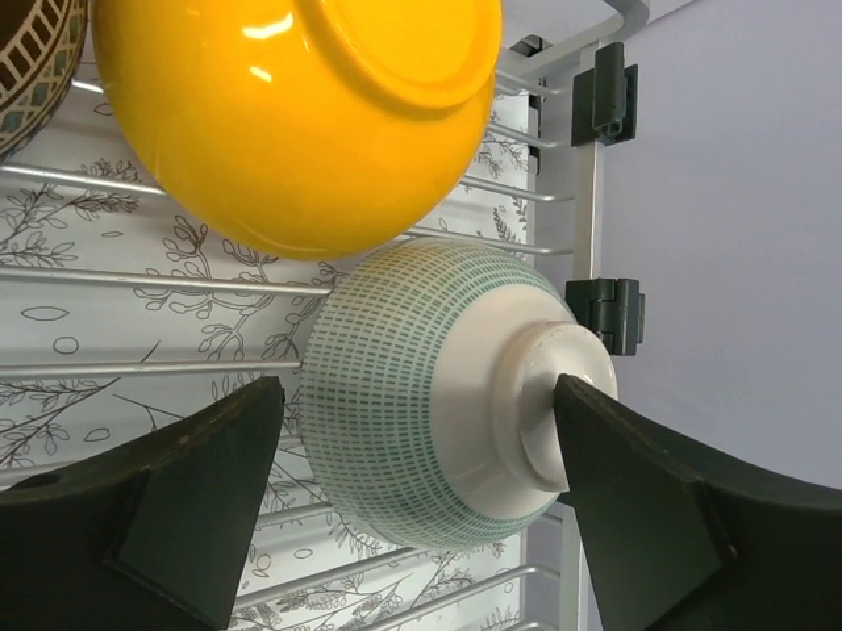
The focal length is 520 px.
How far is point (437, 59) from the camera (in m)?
0.116
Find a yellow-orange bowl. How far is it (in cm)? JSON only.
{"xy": [308, 125], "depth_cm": 11.1}
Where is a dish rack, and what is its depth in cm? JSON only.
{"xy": [337, 594], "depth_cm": 21.8}
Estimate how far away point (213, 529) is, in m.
0.103
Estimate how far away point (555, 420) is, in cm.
14.4
